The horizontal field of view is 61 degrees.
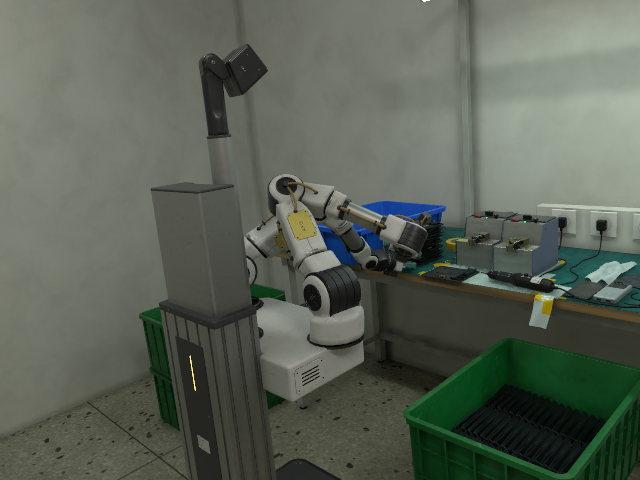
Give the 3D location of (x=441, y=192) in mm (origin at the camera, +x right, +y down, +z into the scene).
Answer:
(540, -211, 2394)

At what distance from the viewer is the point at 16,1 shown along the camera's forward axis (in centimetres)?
230.5

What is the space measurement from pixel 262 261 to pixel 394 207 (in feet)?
4.208

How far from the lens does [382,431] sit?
2.212 m

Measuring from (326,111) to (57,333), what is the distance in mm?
1705

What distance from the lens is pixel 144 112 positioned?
275.5 centimetres

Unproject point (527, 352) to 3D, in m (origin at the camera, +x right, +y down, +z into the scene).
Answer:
(0.634, 0.344, 1.647)

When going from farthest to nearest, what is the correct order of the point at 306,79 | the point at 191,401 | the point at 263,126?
the point at 263,126, the point at 306,79, the point at 191,401

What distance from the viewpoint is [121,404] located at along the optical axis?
263.1 cm

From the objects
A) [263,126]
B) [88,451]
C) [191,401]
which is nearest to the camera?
[191,401]

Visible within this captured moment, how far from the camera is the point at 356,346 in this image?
47.92 inches

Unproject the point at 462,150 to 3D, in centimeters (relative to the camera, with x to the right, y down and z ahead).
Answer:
(60.1, -37.8, 227.5)

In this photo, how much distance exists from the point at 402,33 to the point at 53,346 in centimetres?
215.5

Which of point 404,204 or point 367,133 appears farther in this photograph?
point 367,133

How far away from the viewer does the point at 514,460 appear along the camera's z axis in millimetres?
1118

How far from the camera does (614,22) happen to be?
5.831ft

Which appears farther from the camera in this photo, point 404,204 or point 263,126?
point 263,126

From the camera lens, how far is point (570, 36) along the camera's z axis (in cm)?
188.1

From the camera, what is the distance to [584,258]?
1.761 meters

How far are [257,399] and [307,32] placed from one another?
6.960 feet

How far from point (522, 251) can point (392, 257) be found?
39.1 cm

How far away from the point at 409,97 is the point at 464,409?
1420 mm

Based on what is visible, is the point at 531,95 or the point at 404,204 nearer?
the point at 531,95
